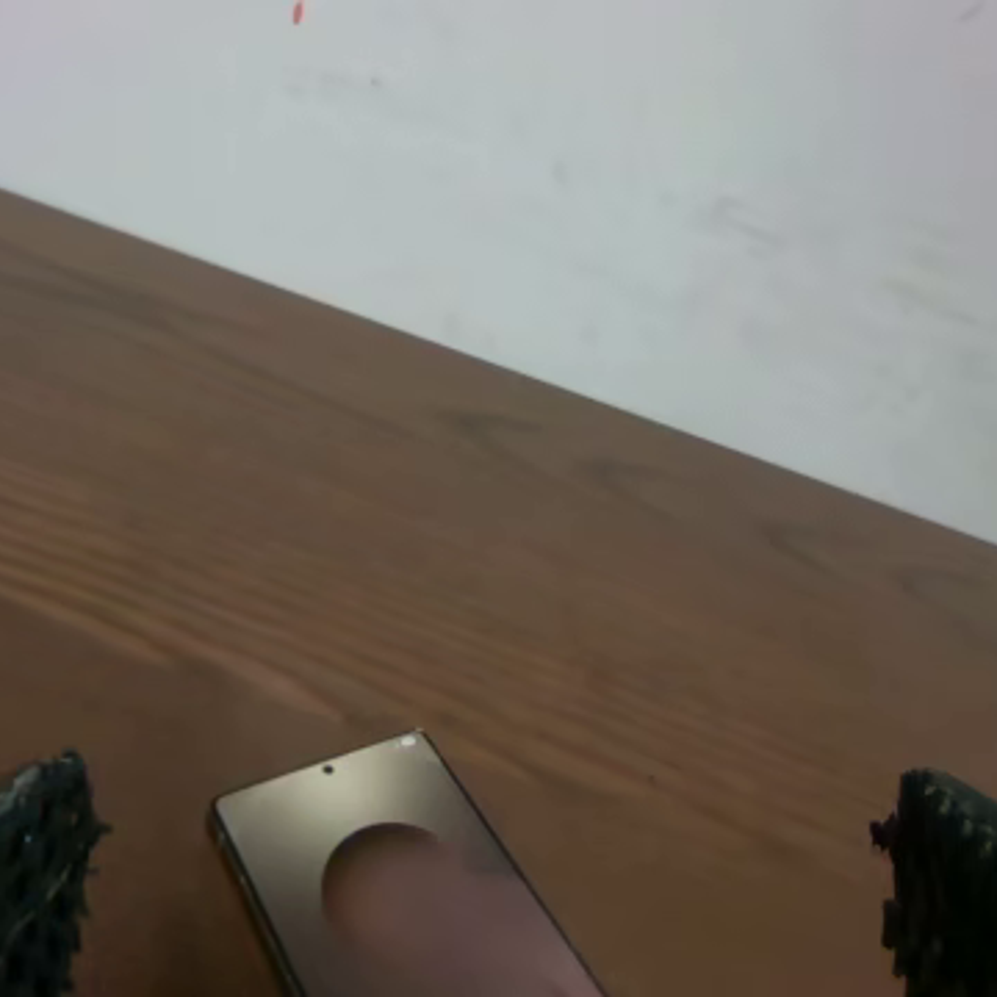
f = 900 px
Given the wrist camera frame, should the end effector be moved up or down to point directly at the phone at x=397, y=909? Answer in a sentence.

As shown by the wrist cam, the gripper reaches the phone at x=397, y=909 in aim by moving down.

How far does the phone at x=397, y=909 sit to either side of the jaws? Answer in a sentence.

The left/right displacement of the phone at x=397, y=909 relative to the tool tip is 31 mm left.

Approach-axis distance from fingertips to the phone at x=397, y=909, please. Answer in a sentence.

The phone at x=397, y=909 lies ahead of the gripper tips, along the gripper axis, by 105 mm.

